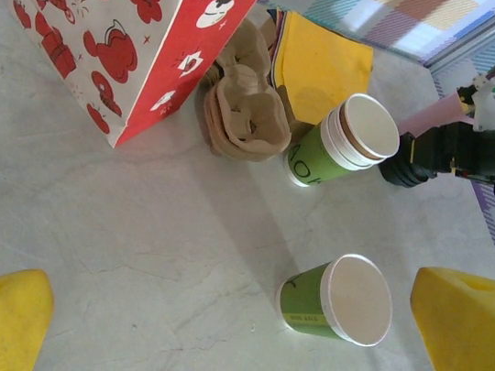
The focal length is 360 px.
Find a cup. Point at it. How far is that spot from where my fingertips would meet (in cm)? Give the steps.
Where the fingertips would meet: at (230, 288), depth ≈ 9.3 cm
Cup: at (339, 300), depth ≈ 40.6 cm
Ahead = object depth − fingertip depth = 40.6 − 9.3 = 31.3 cm
Right of the fingertips ≈ 12.6 cm
Down from the fingertips ≈ 13.2 cm
Total distance = √(ahead² + right² + down²) = √(31.3² + 12.6² + 13.2²) = 36.2 cm
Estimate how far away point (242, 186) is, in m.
0.482
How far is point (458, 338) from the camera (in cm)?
7.6
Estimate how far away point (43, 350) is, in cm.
31.1
